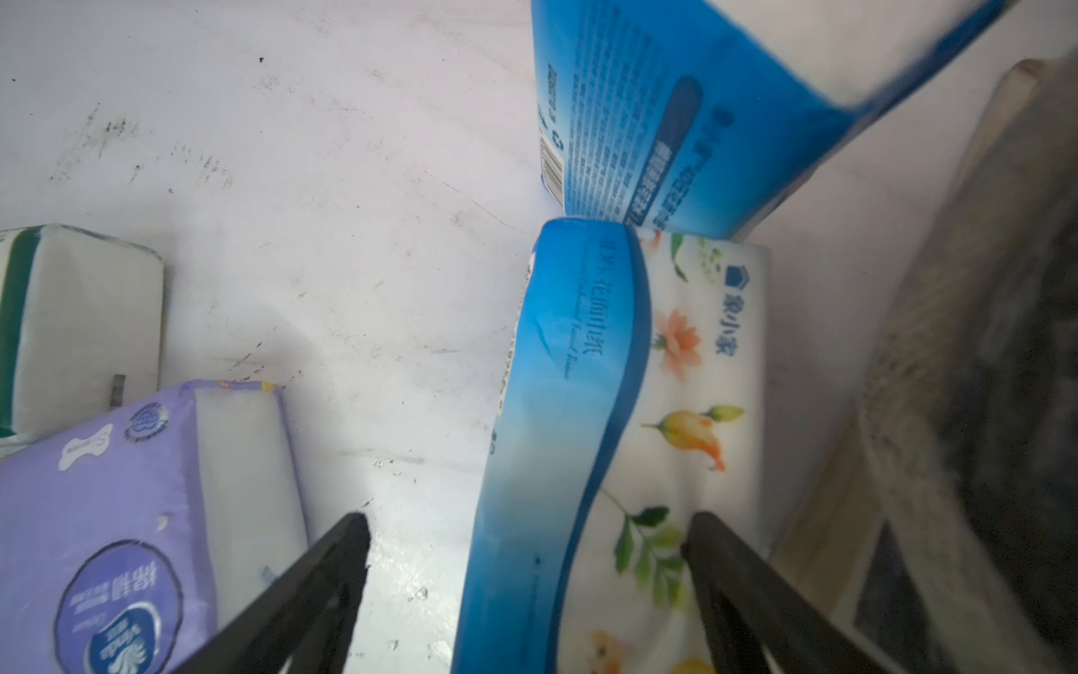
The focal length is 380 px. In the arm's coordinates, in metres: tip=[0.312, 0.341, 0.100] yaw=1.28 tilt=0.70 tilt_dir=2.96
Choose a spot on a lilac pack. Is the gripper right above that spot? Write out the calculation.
Lilac pack: at (151, 515)
Where the gripper would land: (529, 538)
Gap right in the picture ~ -0.136 m
Gap up in the picture ~ -0.005 m, after correcting for the viewing angle (in raw pixels, the point is above the landing spot)
Picture right, in the arm's axes = (cos(yaw), sin(yaw)) = (cos(1.28), sin(1.28)) = (0.287, 0.958)
Picture up, in the arm's axes = (-sin(yaw), cos(yaw)) = (-0.958, 0.287)
Move = gap right * picture right + gap up * picture up = -0.136 * (0.287, 0.958) + (-0.005) * (-0.958, 0.287) = (-0.034, -0.132) m
Target = tip + move = (0.312, 0.341) + (-0.034, -0.132) = (0.278, 0.209) m
Length of the move = sqrt((-0.034)**2 + (-0.132)**2) = 0.136 m
Lined up (within 0.02 m)? 0.136 >= 0.02, so no
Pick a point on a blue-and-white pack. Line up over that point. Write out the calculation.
Blue-and-white pack: at (698, 99)
Where the gripper would land: (529, 538)
Gap right in the picture ~ 0.037 m
Gap up in the picture ~ 0.088 m
Picture right, in the arm's axes = (cos(yaw), sin(yaw)) = (cos(1.28), sin(1.28)) = (0.287, 0.958)
Picture up, in the arm's axes = (-sin(yaw), cos(yaw)) = (-0.958, 0.287)
Move = gap right * picture right + gap up * picture up = 0.037 * (0.287, 0.958) + 0.088 * (-0.958, 0.287) = (-0.074, 0.061) m
Target = tip + move = (0.312, 0.341) + (-0.074, 0.061) = (0.238, 0.402) m
Length of the move = sqrt((-0.074)**2 + 0.061**2) = 0.096 m
Lined up to begin with (within 0.02 m)? 0.096 >= 0.02, so no
